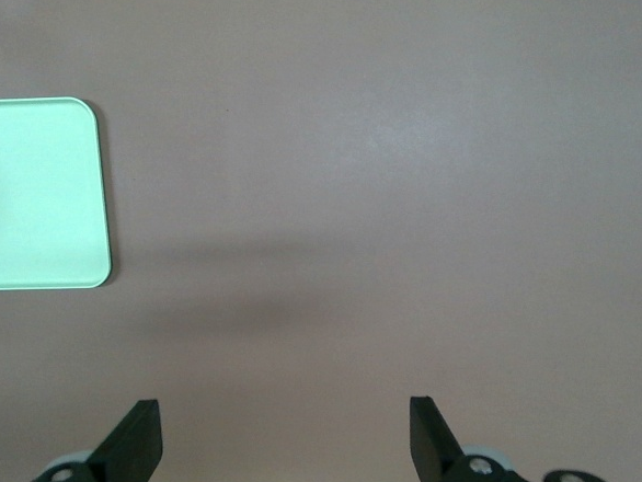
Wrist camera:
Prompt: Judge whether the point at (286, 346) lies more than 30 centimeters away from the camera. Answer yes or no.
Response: yes

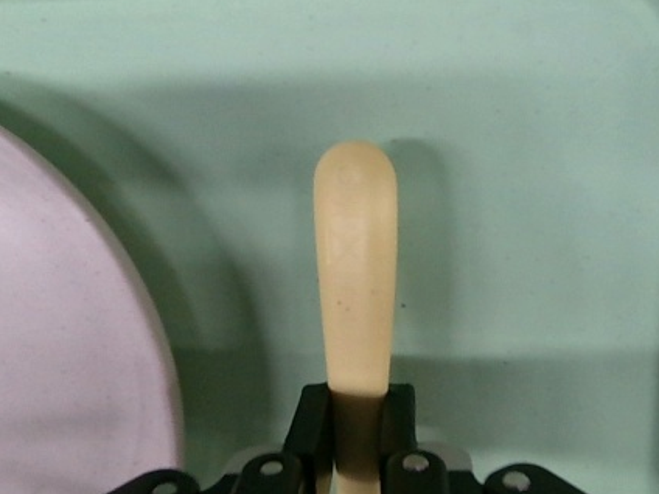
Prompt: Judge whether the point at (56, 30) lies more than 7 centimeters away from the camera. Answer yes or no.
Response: yes

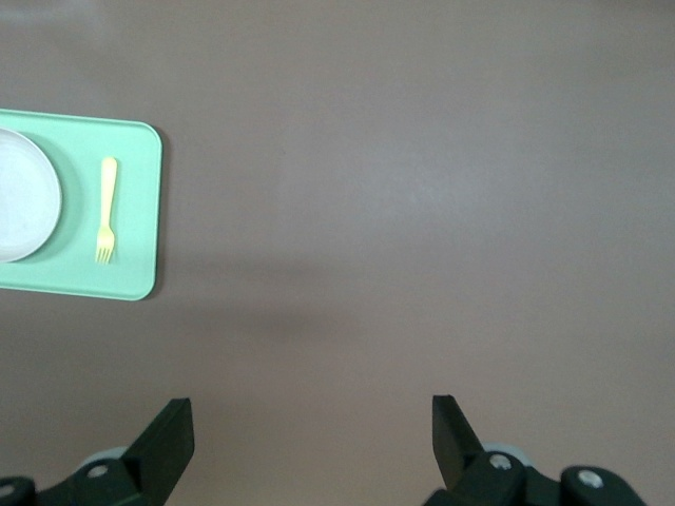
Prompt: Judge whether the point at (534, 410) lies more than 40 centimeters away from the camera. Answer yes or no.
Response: yes

